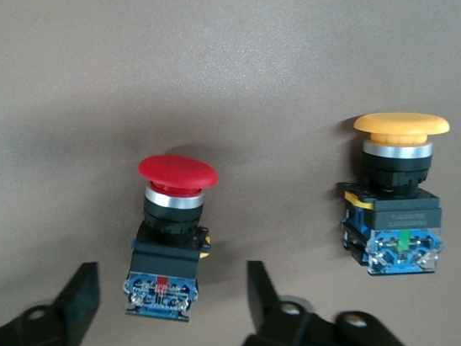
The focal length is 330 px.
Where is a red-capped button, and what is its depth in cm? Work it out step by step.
Position in the image: (173, 174)
Edge pixels: (142, 175), (217, 175)
Span in the image = 217 - 142 = 75 px
True span: about 3.5 cm
Distance from the camera = focal length * true span / span in the image = 330 * 3.5 / 75 = 15.4 cm
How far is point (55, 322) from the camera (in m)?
0.106
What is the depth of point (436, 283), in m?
0.189
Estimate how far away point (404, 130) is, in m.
0.145
